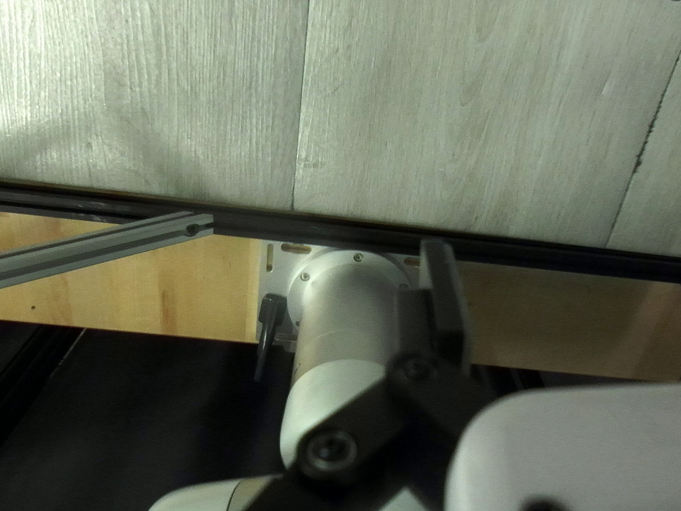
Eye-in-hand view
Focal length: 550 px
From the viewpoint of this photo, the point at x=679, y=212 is 51.0 centimeters away.
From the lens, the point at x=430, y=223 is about 52.3 centimeters away.
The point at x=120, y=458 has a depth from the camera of 71.8 centimeters.
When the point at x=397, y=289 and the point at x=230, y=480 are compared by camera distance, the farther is the point at x=397, y=289.
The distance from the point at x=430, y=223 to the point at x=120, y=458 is 49.9 centimeters.
